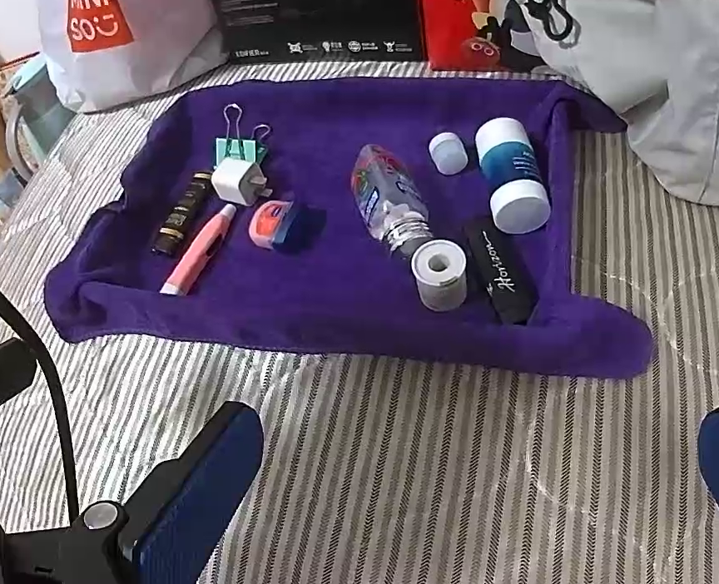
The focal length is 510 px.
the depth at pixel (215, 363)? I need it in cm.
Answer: About 31.8 centimeters.
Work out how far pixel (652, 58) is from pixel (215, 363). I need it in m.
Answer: About 0.331 meters.
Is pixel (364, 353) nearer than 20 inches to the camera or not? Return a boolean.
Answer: True
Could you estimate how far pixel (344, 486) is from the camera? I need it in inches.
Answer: About 10.2 inches.
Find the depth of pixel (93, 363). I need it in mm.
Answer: About 343 millimeters.
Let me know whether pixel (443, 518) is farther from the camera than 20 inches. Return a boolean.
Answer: False
